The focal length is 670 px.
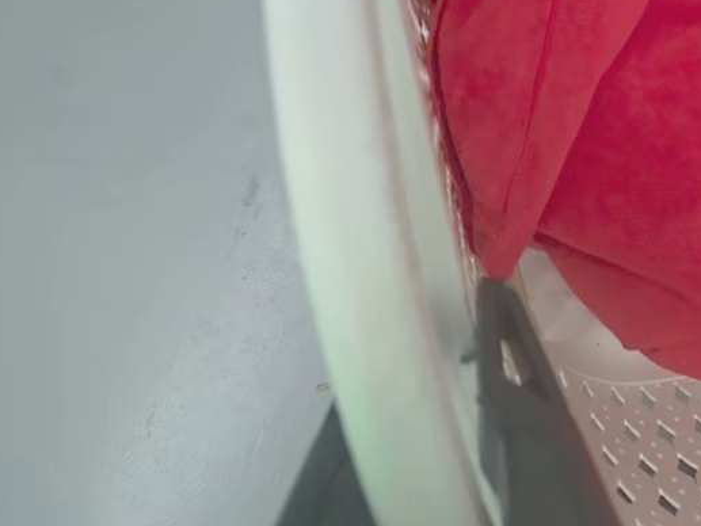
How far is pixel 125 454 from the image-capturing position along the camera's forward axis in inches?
14.24

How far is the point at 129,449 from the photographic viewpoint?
0.361m

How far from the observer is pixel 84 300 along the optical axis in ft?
1.124

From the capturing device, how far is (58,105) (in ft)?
1.043

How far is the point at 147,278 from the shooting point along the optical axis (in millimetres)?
336
